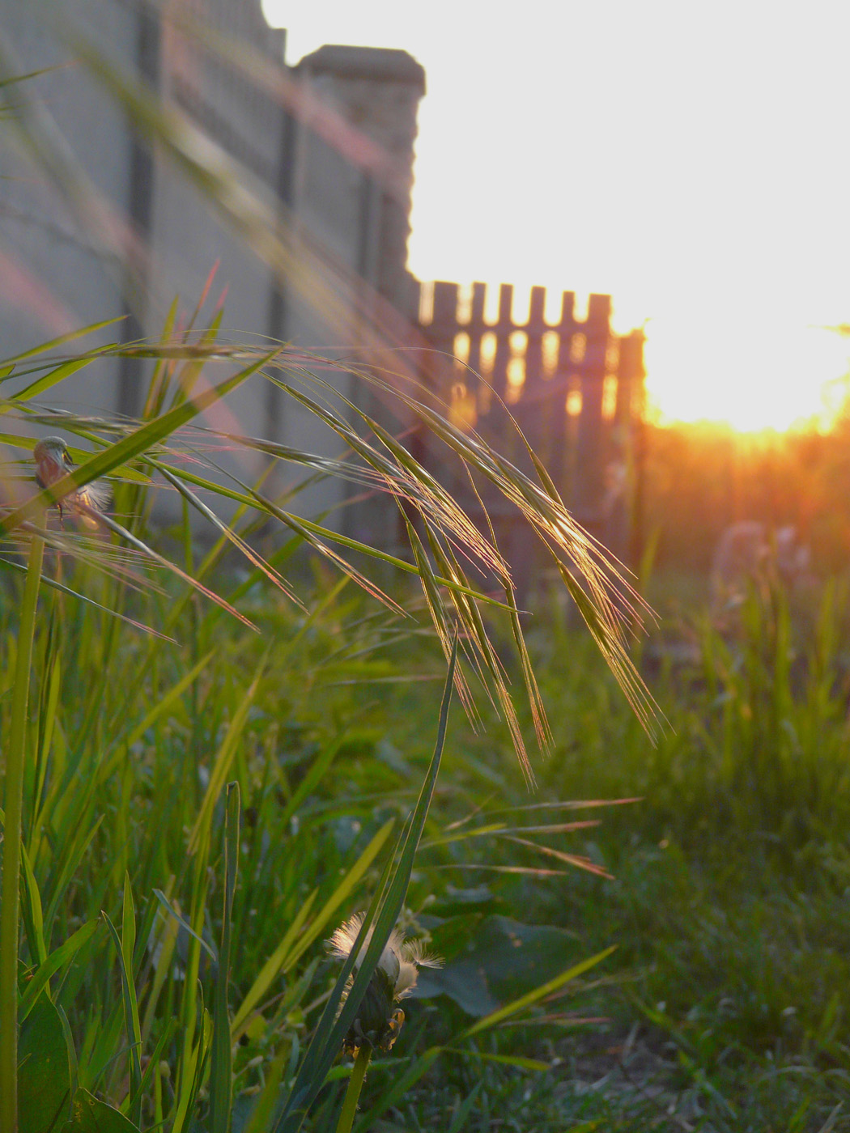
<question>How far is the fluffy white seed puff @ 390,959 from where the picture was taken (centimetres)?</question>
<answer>32.5 centimetres or so.</answer>
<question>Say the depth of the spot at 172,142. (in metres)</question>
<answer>Close to 0.212 metres.</answer>
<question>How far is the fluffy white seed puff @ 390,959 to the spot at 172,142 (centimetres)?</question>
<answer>approx 19.9 centimetres</answer>
